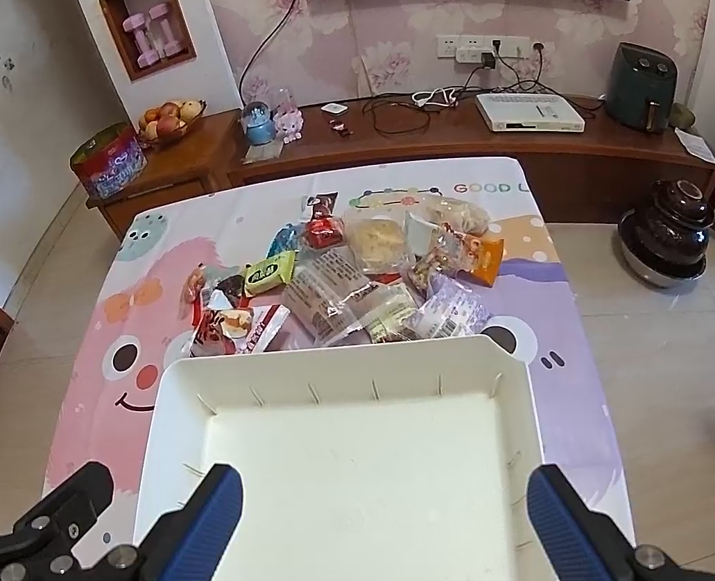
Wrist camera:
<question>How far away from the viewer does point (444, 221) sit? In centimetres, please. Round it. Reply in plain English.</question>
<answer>In camera coordinates, point (444, 221) has a depth of 47 cm.</answer>
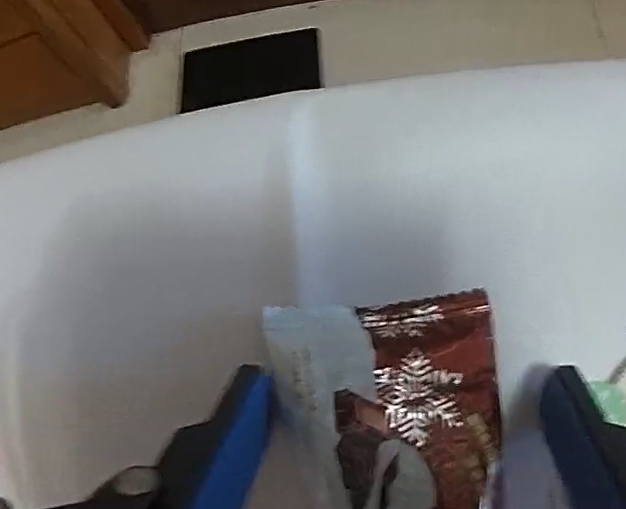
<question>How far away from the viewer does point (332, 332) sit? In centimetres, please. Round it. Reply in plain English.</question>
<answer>In camera coordinates, point (332, 332) has a depth of 12 cm.</answer>
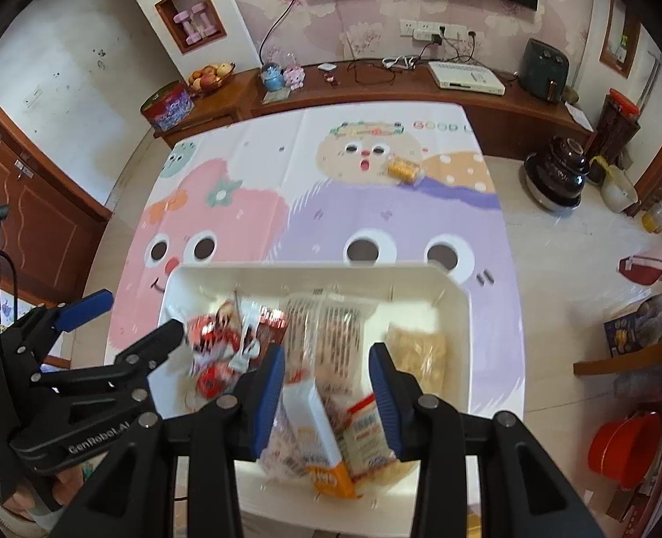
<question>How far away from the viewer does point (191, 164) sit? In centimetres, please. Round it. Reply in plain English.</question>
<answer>In camera coordinates, point (191, 164) has a depth of 49 cm.</answer>
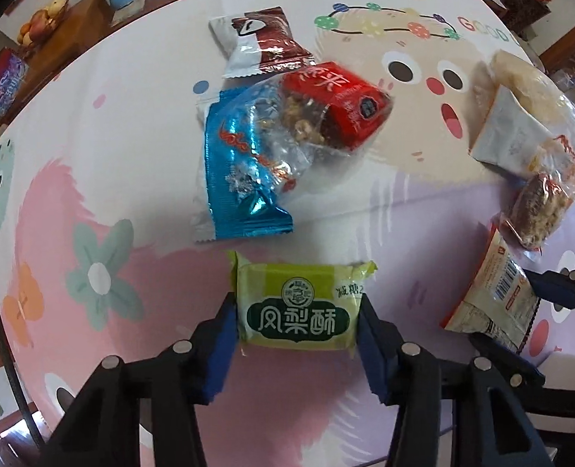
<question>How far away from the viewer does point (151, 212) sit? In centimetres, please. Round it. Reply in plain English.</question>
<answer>In camera coordinates, point (151, 212) has a depth of 13 cm.</answer>
